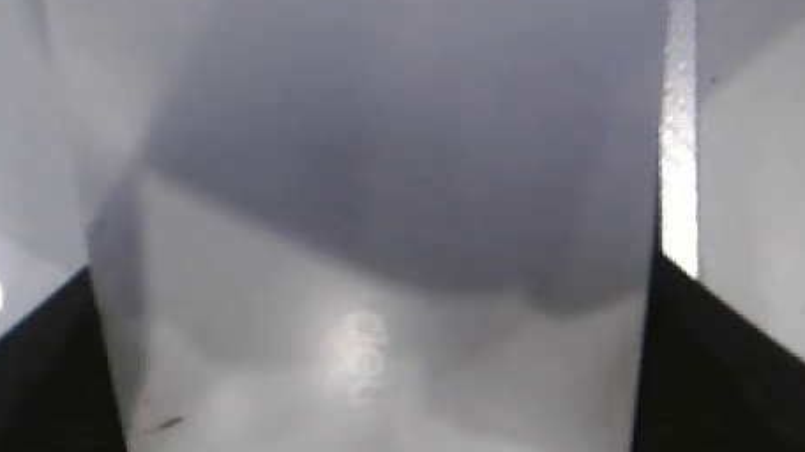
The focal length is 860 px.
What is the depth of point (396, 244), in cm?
9.4
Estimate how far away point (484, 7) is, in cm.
8.5
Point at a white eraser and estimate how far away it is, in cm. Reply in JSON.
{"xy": [359, 76], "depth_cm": 8.8}
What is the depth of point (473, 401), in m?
0.10
